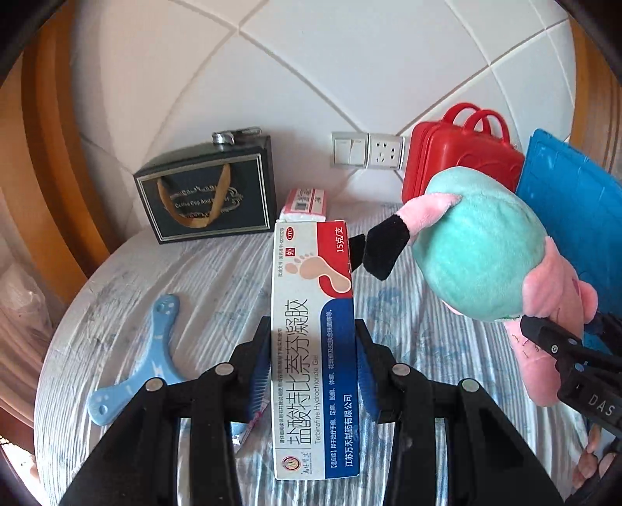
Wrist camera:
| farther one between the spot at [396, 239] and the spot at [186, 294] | the spot at [186, 294] |
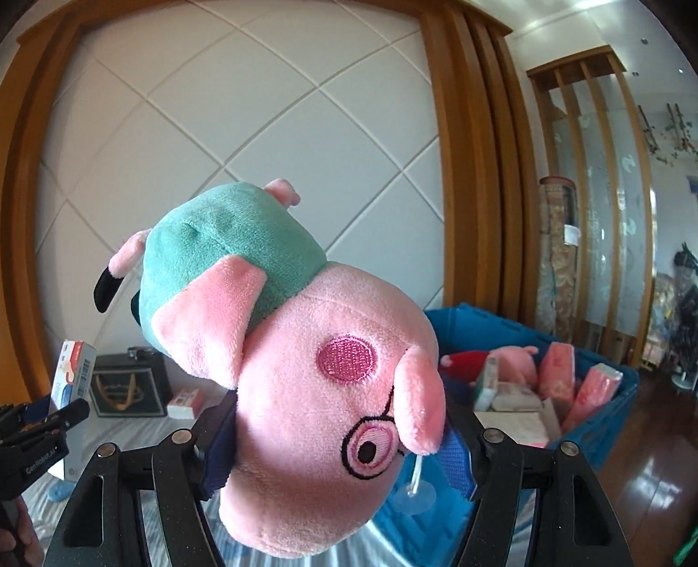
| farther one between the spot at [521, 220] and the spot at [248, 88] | the spot at [521, 220] |
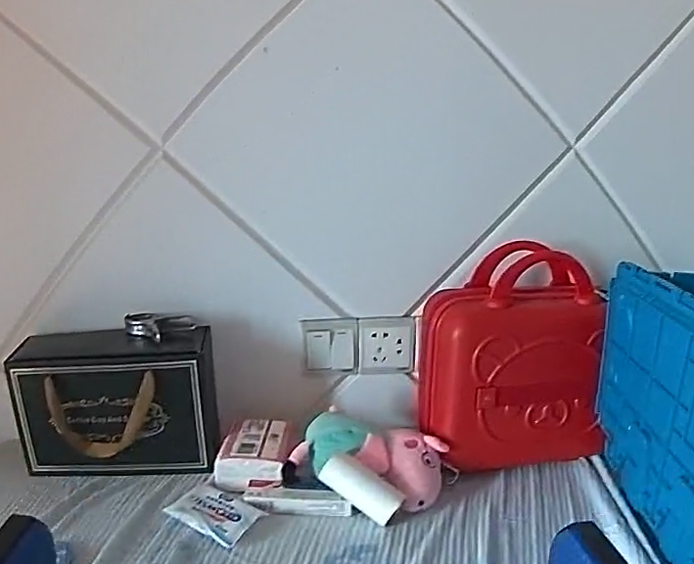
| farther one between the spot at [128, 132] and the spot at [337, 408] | the spot at [337, 408] |
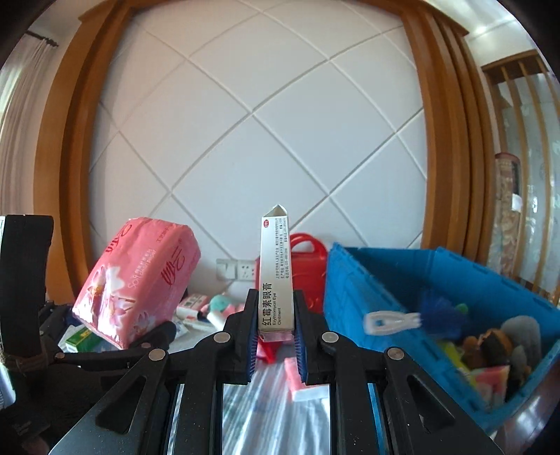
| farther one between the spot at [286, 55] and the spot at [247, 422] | the spot at [286, 55] |
